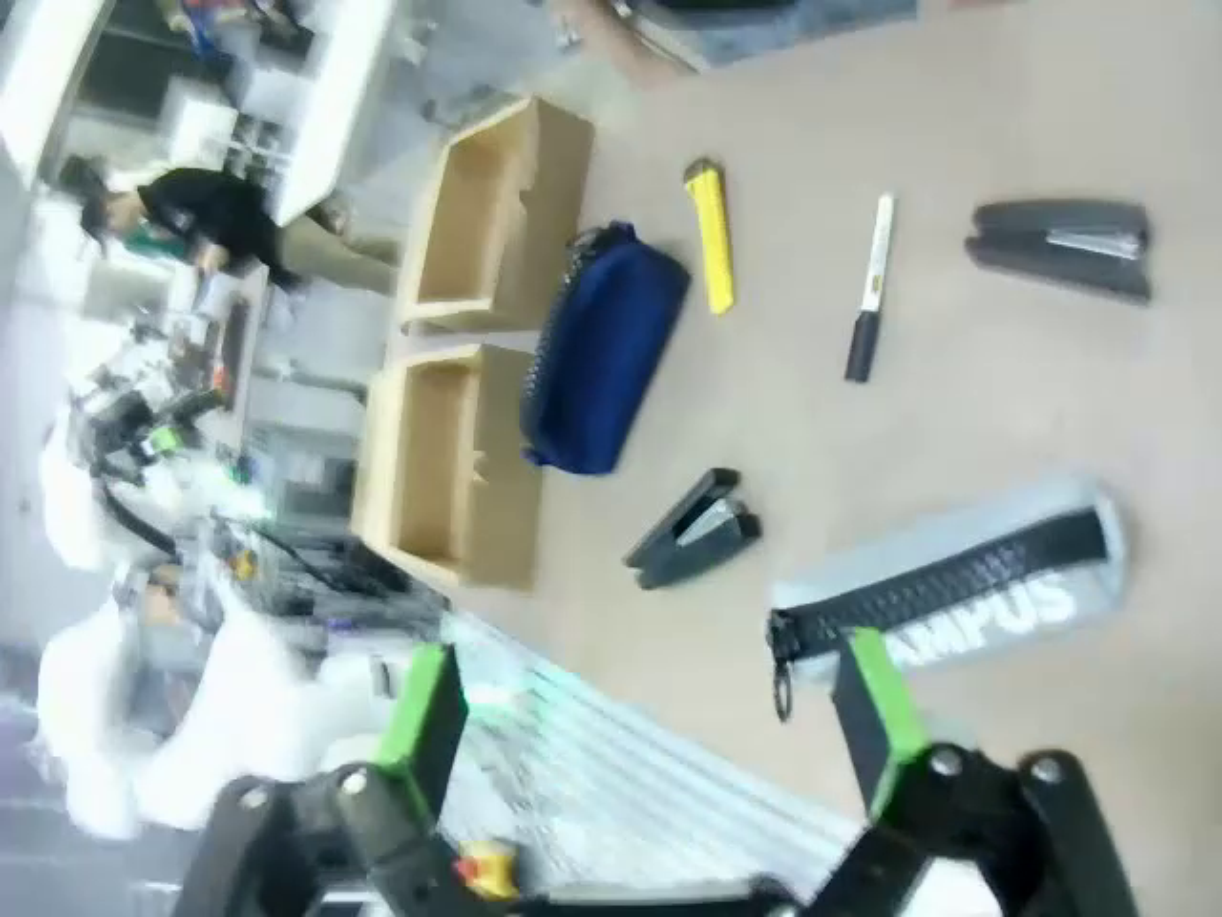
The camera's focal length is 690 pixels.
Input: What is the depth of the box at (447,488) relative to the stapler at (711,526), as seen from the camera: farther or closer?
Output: Farther
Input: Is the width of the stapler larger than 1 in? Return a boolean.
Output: True
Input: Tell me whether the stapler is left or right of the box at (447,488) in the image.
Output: Right
